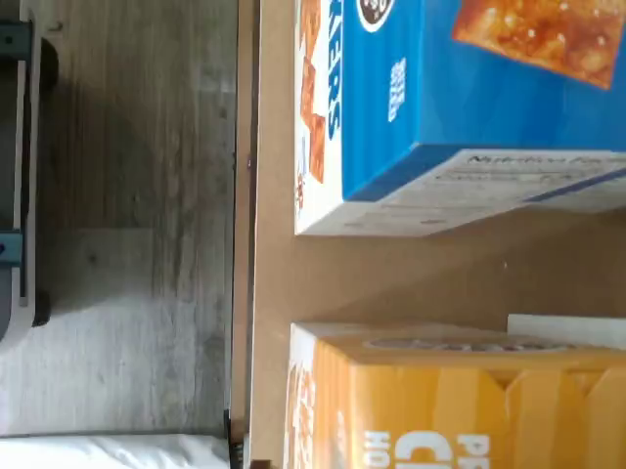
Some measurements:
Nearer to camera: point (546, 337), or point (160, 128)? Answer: Point (546, 337)
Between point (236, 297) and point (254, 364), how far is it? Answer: 26.3 in
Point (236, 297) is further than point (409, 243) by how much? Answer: 25.2 in
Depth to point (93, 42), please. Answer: 41.0 in
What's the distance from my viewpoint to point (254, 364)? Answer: 12.4 in
